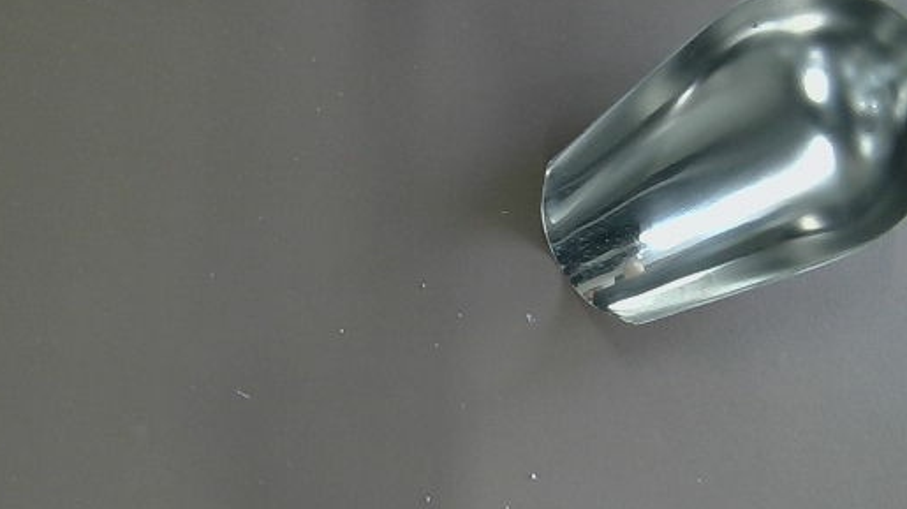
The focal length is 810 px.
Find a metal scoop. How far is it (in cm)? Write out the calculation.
Location: (784, 138)
Edge pixels: (740, 4), (903, 217)
Span in pixels = √((903 − 740)² + (217 − 4)²) = 268 px
Physical span ≈ 9.5 cm
Distance = focal length × physical span / span in pixels = 810 × 9.5 / 268 = 28.7 cm
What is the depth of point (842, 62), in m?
0.29
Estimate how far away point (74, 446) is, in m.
0.33
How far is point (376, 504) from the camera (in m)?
0.32
